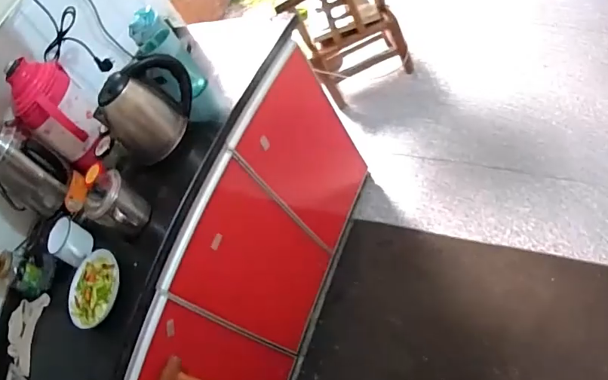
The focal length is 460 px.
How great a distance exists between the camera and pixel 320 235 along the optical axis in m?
1.355

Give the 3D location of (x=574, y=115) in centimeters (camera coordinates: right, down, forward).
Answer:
(91.3, -27.8, 138.2)

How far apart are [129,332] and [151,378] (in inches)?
4.92

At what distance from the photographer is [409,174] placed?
4.924 ft

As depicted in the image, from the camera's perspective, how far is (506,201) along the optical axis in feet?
4.370

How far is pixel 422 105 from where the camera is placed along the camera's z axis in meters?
1.635

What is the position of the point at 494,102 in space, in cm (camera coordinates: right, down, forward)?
(66.3, -32.3, 153.2)

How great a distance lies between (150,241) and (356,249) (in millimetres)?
743

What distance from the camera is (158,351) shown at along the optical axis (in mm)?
890

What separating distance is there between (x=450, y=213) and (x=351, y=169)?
34.4cm

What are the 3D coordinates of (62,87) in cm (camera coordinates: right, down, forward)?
(-55.1, -22.5, 91.0)

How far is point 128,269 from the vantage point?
870mm

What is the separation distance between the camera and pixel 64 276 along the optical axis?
934 mm

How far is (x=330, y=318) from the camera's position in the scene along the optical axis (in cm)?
134.4

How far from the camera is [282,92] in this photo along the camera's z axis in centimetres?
113.2
